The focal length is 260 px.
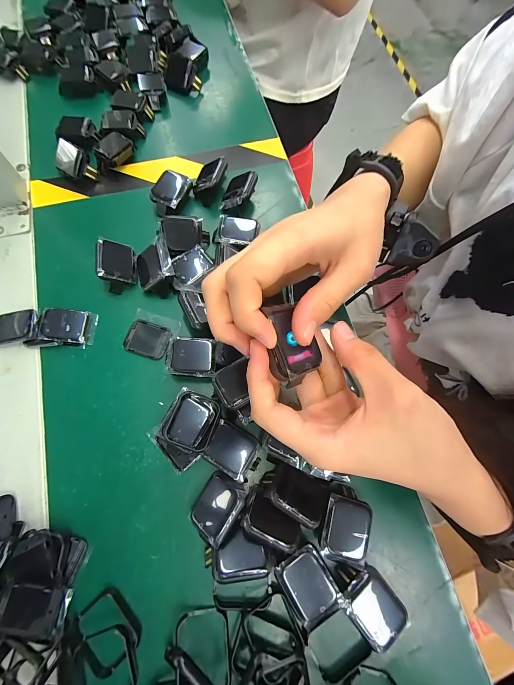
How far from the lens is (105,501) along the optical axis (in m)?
0.196

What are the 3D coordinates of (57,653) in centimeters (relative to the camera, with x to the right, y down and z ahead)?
(-13.5, 21.1, 15.0)

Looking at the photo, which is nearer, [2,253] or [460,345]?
[460,345]

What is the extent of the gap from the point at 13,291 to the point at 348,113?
1854mm

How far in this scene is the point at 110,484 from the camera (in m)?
0.201

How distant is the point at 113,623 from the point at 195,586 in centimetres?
5.9

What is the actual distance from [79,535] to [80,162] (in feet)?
1.202

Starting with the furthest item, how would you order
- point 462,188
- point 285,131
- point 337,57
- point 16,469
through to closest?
1. point 285,131
2. point 337,57
3. point 462,188
4. point 16,469

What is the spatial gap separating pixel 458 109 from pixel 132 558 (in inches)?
17.05

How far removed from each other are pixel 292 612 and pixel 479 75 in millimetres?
415

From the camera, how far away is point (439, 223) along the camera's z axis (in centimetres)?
28.7

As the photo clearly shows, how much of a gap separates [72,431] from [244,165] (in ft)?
1.127

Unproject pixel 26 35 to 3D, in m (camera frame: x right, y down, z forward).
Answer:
(-0.308, -0.401, 0.362)

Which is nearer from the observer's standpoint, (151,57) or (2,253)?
(2,253)

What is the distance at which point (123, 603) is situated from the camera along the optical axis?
169mm

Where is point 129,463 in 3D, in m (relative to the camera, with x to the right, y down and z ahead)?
(-0.110, 0.105, 0.207)

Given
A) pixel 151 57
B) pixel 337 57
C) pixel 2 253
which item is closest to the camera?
pixel 2 253

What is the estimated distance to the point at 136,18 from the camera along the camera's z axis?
0.388 meters

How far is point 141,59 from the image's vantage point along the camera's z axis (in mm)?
361

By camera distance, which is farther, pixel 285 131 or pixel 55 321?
pixel 285 131

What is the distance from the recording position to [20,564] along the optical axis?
6.39 inches

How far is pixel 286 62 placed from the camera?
0.597m

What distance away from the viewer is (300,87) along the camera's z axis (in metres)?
0.637
